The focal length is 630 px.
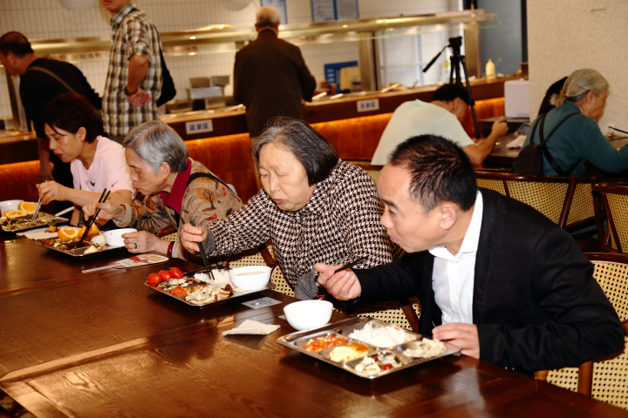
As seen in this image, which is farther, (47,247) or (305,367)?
(47,247)

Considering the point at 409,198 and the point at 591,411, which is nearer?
the point at 591,411

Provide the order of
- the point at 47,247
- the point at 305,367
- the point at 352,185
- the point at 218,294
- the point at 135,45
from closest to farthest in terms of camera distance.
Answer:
the point at 305,367 → the point at 218,294 → the point at 352,185 → the point at 47,247 → the point at 135,45

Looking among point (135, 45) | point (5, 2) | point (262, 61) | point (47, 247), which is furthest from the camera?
point (5, 2)

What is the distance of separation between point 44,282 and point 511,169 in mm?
2581

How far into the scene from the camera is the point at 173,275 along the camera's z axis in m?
2.02

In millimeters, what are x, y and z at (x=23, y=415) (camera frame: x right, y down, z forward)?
(-573, 408, 1247)

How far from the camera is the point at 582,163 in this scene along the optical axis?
354 centimetres

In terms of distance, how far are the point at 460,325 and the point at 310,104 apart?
4.73 meters

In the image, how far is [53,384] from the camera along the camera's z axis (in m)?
1.34

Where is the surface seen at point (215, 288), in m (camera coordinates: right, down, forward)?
(-0.29, 0.23, 1.85)

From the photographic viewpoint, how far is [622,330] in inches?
53.9

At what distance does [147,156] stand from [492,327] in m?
1.69

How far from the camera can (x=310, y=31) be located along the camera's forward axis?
6250 mm

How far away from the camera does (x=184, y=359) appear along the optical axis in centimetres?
142

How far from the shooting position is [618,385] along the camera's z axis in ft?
5.13

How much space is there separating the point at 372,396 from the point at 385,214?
18.9 inches

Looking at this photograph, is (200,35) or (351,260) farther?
(200,35)

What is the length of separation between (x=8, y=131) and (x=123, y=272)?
12.4 ft

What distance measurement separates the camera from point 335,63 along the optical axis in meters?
8.70

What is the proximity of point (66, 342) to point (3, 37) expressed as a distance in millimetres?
3745

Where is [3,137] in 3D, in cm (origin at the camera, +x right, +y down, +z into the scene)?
(-242, -56, 493)

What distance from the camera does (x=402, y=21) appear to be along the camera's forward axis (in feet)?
21.7
